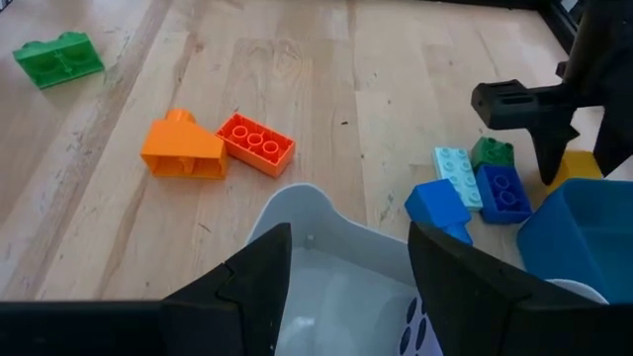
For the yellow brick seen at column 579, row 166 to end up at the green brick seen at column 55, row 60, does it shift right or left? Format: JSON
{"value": "left"}
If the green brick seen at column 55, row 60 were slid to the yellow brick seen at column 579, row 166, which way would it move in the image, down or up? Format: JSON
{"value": "down"}
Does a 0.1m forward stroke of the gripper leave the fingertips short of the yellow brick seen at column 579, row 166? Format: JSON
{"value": true}
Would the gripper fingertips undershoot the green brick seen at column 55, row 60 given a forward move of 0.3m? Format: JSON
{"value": false}
